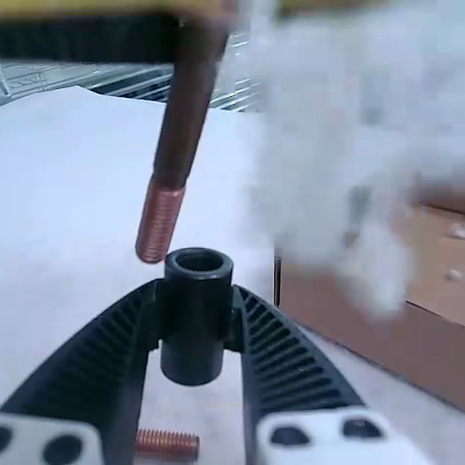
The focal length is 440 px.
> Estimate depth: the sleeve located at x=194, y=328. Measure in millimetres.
Approximately 123 mm.
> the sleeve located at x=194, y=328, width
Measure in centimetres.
Looks like 2.0 cm.
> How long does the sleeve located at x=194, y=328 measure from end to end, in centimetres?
4.1 cm, roughly.
